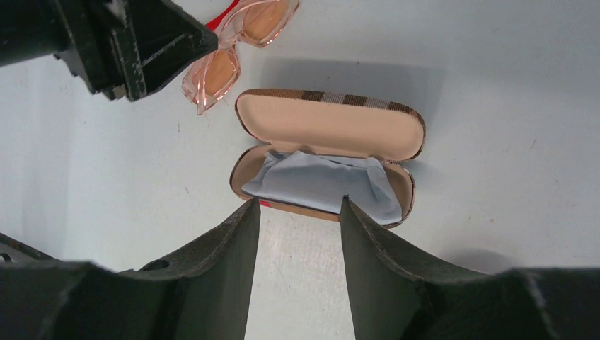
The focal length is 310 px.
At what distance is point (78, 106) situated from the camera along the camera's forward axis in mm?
391

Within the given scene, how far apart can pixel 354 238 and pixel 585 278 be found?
0.078 meters

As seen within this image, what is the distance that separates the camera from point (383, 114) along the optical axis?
21.8 cm

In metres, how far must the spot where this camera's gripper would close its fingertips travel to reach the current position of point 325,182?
0.117

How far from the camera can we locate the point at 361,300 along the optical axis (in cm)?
9.9

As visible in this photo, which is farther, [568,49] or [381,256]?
[568,49]

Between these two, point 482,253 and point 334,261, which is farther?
point 334,261

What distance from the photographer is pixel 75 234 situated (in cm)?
43.1

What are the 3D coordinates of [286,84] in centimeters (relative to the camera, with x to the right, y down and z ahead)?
(-1.6, -8.1, 29.0)

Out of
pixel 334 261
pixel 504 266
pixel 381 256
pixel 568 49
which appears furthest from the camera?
pixel 334 261

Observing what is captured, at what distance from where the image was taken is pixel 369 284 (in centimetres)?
8.7

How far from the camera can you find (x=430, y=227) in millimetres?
263

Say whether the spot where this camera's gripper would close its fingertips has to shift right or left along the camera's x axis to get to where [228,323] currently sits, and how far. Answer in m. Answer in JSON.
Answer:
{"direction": "left", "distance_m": 0.019}

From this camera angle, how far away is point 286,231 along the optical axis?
12.27 inches

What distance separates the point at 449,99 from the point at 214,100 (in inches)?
8.76

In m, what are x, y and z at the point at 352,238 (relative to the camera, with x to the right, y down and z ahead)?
(0.019, 0.025, 0.114)

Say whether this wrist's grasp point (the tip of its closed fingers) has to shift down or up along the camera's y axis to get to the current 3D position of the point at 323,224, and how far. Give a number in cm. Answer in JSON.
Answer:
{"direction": "down", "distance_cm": 3.5}

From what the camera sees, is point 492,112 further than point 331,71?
No

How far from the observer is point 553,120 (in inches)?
8.74

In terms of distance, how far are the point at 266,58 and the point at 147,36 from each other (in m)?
0.125

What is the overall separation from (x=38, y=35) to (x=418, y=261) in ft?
0.633

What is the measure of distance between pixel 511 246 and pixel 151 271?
0.271 m

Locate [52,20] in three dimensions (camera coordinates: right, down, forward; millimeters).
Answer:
(-122, -73, 147)

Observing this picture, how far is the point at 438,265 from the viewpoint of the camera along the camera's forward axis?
73 millimetres

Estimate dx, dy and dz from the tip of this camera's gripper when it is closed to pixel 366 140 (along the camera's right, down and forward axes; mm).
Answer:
(54, -41, 102)

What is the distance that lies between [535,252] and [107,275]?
29.4 cm

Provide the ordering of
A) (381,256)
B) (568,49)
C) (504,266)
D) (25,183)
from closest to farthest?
(381,256), (568,49), (504,266), (25,183)
